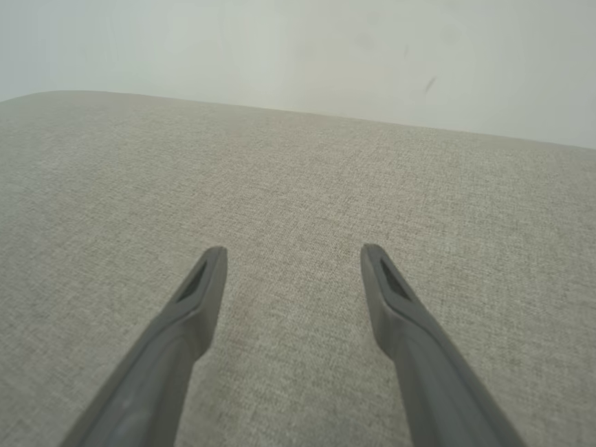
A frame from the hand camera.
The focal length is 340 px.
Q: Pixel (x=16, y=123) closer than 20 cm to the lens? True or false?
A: False.
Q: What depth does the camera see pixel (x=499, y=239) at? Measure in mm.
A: The camera is 147 mm from pixel (x=499, y=239).
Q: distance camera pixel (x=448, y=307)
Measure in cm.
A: 11.9 cm from the camera.
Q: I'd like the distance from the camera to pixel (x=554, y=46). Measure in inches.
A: I'd say 13.4 in.
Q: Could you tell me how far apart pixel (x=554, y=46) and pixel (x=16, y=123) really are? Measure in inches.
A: Close to 21.2 in.
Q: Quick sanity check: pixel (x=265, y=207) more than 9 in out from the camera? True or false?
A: False.
